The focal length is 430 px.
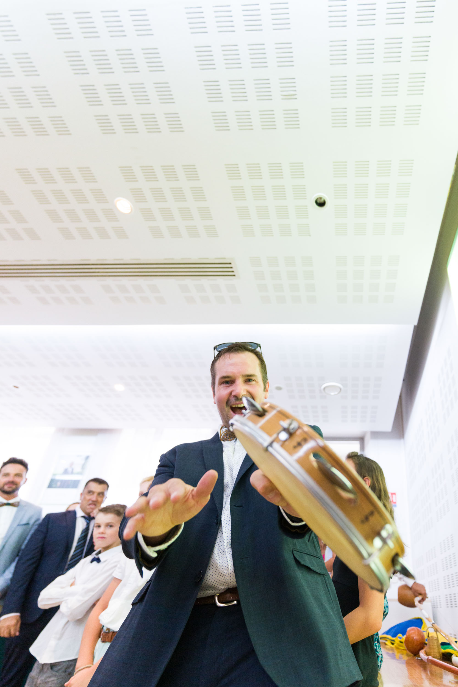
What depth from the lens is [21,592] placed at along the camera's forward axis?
3615mm

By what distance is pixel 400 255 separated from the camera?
160 inches

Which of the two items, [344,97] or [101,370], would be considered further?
[101,370]

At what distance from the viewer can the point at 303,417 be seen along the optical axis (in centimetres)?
771

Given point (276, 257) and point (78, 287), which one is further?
point (78, 287)

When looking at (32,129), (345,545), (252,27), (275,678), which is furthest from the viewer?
(32,129)

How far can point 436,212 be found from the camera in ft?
12.0

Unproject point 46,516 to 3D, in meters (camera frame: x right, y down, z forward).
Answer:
(-1.77, 1.68, 4.16)

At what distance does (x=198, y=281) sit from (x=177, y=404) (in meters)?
3.61

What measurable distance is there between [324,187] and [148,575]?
305 centimetres

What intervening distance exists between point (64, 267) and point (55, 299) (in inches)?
28.5

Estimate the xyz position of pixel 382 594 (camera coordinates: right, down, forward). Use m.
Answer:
(0.61, 1.00, 1.71)

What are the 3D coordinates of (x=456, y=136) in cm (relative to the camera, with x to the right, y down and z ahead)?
(164, -149, 308)

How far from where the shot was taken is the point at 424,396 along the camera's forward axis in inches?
227

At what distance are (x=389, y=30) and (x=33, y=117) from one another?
254cm

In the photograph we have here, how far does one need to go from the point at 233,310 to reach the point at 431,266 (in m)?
2.60

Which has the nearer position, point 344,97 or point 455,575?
point 344,97

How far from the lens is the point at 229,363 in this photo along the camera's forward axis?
1416 millimetres

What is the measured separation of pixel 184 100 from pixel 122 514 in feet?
10.2

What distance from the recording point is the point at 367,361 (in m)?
5.79

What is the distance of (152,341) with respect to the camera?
19.6 feet

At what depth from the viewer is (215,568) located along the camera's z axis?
112 centimetres

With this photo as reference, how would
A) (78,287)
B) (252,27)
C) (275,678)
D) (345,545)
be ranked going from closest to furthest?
(345,545) → (275,678) → (252,27) → (78,287)
